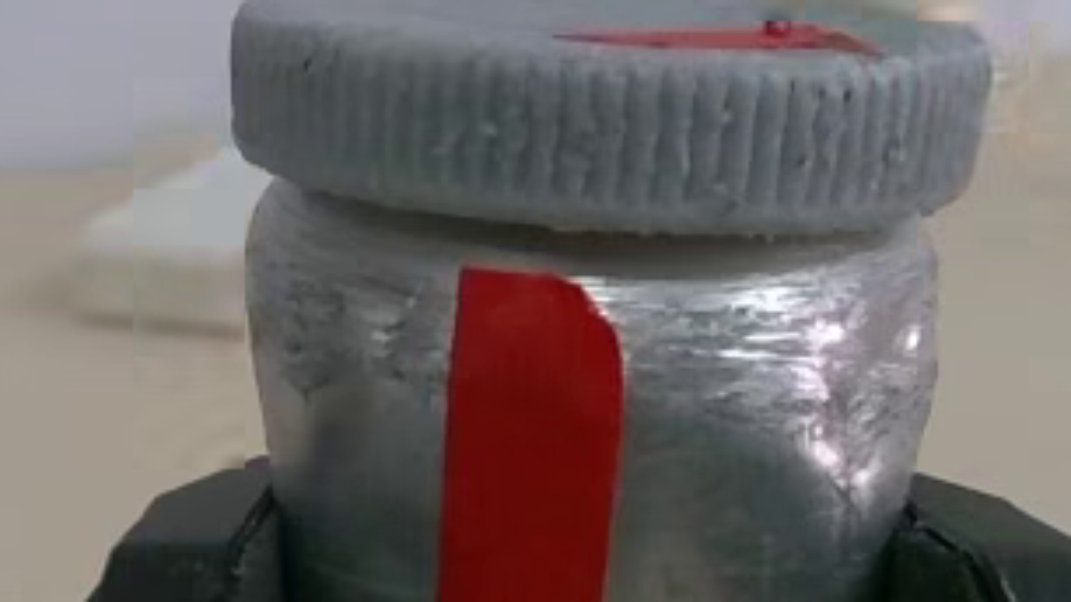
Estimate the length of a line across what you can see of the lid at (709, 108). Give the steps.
Actual size ≈ 4.1 cm
Endpoints: (233, 86), (981, 122)
Size in pixels = sqrt((981 - 233)^2 + (122 - 86)^2) = 749 px
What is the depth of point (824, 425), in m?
0.074
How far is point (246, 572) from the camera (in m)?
0.078
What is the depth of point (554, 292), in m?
0.070
